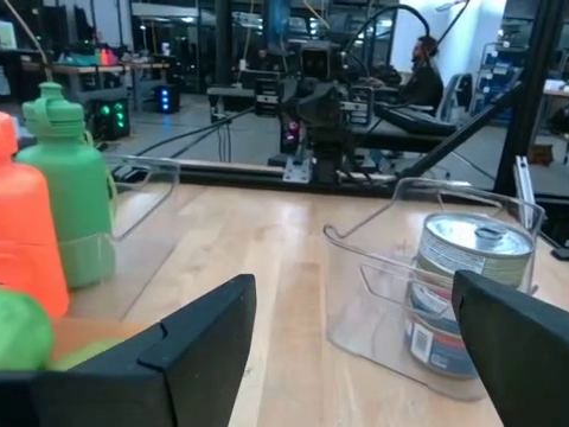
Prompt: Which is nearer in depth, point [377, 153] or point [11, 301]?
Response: The closer one is point [11, 301].

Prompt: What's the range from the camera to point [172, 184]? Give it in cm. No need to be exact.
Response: I'd estimate 74 centimeters.

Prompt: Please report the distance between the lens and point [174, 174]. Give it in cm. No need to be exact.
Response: Estimated at 75 centimeters.

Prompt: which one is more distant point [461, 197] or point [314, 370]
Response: Point [461, 197] is the more distant one.

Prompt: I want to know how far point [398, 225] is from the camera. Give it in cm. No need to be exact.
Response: Roughly 62 centimeters.

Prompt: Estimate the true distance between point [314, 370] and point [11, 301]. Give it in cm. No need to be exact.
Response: Around 22 centimeters, point to point.

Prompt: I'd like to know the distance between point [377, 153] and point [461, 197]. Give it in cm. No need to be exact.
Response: I get 43 centimeters.

